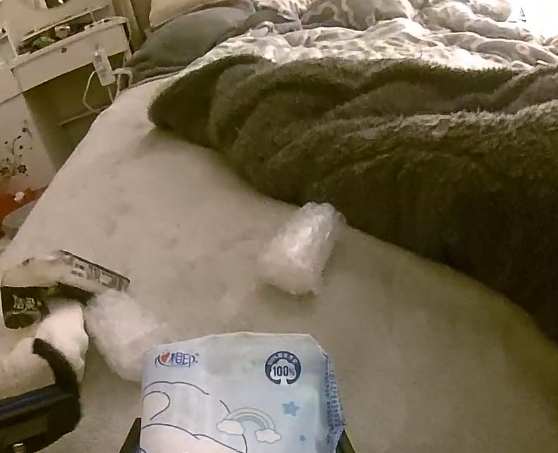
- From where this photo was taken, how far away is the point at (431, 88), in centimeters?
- 33.6 cm
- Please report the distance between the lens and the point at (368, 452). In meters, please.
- 0.146 m
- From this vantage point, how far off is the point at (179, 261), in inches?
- 11.2 in
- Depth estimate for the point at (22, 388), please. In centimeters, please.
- 17.2 cm
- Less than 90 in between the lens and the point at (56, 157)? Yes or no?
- yes
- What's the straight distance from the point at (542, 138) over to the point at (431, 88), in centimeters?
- 18.3 cm
